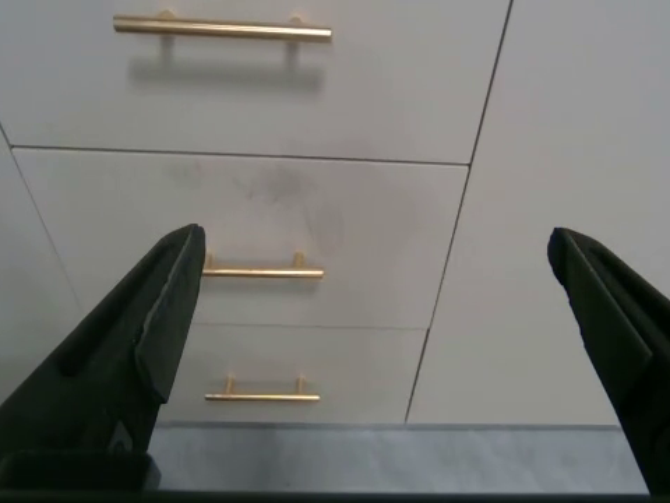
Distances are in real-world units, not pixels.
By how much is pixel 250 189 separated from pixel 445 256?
21.7 centimetres

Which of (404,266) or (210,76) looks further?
(404,266)

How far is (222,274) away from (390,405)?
0.370m

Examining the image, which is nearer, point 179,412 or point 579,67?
point 579,67

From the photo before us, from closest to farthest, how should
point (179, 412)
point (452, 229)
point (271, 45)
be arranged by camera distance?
point (271, 45) < point (452, 229) < point (179, 412)

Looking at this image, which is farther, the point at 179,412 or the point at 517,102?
the point at 179,412

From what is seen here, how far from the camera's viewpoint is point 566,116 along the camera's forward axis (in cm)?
38.1

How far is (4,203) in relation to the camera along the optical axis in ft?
1.361

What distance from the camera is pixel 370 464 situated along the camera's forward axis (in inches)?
27.69

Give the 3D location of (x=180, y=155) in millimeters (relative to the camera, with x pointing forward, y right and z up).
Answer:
(394, -132, 82)

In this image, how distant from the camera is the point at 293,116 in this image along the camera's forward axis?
37.4 cm

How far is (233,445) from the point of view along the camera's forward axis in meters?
0.716

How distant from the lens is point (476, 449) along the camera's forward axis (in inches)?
28.56

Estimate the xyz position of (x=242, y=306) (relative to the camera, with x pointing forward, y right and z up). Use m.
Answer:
(0.525, -0.106, -0.063)

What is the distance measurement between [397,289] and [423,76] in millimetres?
245

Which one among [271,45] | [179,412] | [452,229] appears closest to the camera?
[271,45]

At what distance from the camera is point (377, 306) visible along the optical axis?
0.537 m

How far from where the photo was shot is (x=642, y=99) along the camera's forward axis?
14.65 inches

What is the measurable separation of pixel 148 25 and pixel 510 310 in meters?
0.479

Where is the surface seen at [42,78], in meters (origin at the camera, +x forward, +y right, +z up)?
(0.344, -0.218, 0.129)

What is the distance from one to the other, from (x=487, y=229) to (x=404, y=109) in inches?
6.50

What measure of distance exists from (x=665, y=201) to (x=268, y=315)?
438 mm

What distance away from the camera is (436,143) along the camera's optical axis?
1.299 ft
